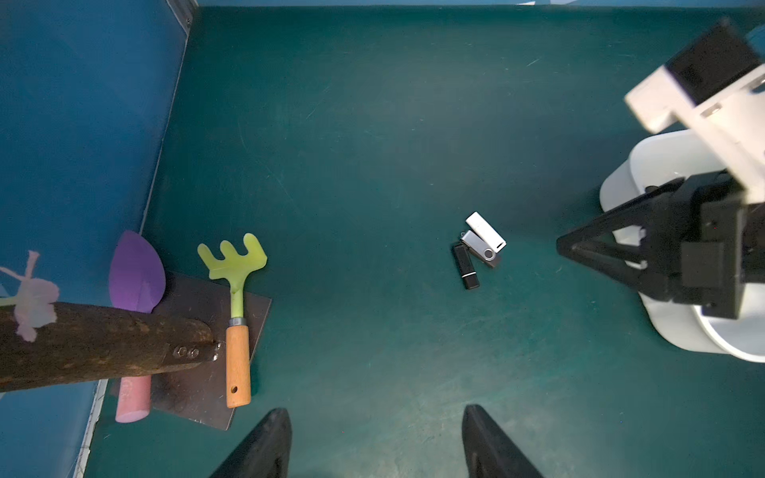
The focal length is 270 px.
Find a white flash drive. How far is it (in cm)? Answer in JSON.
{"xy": [476, 223], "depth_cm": 34.6}
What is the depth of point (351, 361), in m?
0.309
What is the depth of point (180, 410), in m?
0.294
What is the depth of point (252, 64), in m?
0.424
